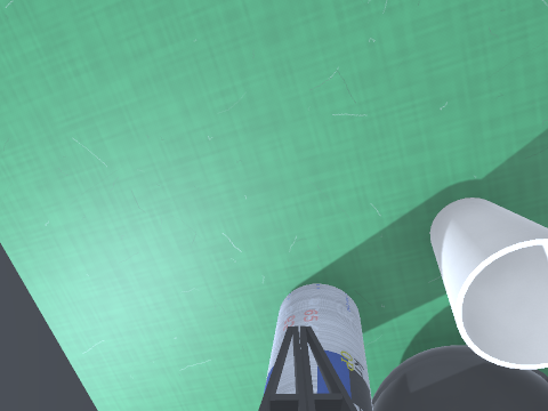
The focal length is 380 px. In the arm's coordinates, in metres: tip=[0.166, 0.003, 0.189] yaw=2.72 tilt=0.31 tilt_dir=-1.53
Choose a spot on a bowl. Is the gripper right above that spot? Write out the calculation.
Bowl: at (465, 385)
Spot straight below the gripper: (313, 184)
Gap right in the picture ≈ 0.134 m
Gap up in the picture ≈ -0.167 m
Picture right, in the arm's axes = (cos(yaw), sin(yaw)) = (cos(2.72), sin(2.72)) = (-0.912, 0.409)
Picture up, in the arm's axes = (-sin(yaw), cos(yaw)) = (-0.409, -0.912)
Move = gap right × picture right + gap up × picture up = 0.134 × (-0.912, 0.409) + (-0.167) × (-0.409, -0.912) = (-0.054, 0.207) m
Goal = tip + move = (0.166, 0.003) + (-0.054, 0.207) = (0.112, 0.210) m
Distance to move = √((-0.054)² + 0.207²) = 0.214 m
Lined up (within 0.02 m)? 0.214 ≥ 0.02, so no
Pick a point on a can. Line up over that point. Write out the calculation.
Can: at (335, 337)
Spot straight below the gripper: (313, 184)
Gap right in the picture ≈ 0.019 m
Gap up in the picture ≈ -0.081 m
Picture right, in the arm's axes = (cos(yaw), sin(yaw)) = (cos(2.72), sin(2.72)) = (-0.912, 0.409)
Picture up, in the arm's axes = (-sin(yaw), cos(yaw)) = (-0.409, -0.912)
Move = gap right × picture right + gap up × picture up = 0.019 × (-0.912, 0.409) + (-0.081) × (-0.409, -0.912) = (0.016, 0.082) m
Goal = tip + move = (0.166, 0.003) + (0.016, 0.082) = (0.182, 0.085) m
Distance to move = √(0.016² + 0.082²) = 0.084 m
Lined up before moving (within 0.02 m)? 0.084 ≥ 0.02, so no
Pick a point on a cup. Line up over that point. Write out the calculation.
Cup: at (522, 285)
Spot straight below the gripper: (313, 184)
Gap right in the picture ≈ 0.136 m
Gap up in the picture ≈ -0.049 m
Picture right, in the arm's axes = (cos(yaw), sin(yaw)) = (cos(2.72), sin(2.72)) = (-0.912, 0.409)
Picture up, in the arm's axes = (-sin(yaw), cos(yaw)) = (-0.409, -0.912)
Move = gap right × picture right + gap up × picture up = 0.136 × (-0.912, 0.409) + (-0.049) × (-0.409, -0.912) = (-0.104, 0.100) m
Goal = tip + move = (0.166, 0.003) + (-0.104, 0.100) = (0.062, 0.103) m
Distance to move = √((-0.104)² + 0.100²) = 0.144 m
Lined up before moving (within 0.02 m)? 0.144 ≥ 0.02, so no
